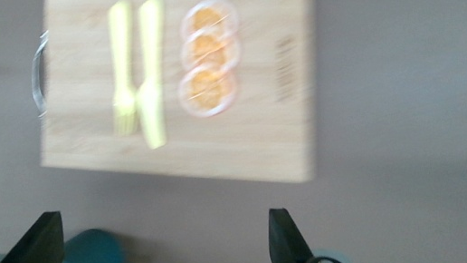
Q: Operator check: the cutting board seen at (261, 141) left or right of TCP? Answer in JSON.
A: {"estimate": "right"}
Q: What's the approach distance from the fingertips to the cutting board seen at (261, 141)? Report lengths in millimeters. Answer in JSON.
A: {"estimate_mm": 214}
